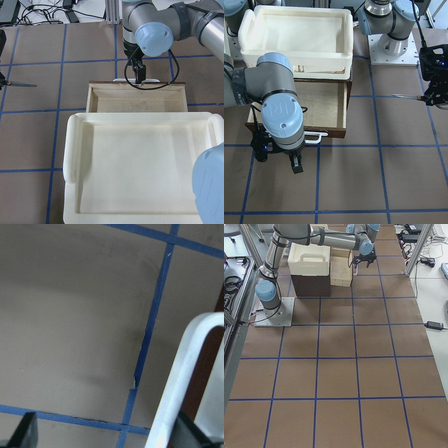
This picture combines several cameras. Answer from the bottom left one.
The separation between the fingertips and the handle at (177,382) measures 5.9 centimeters.
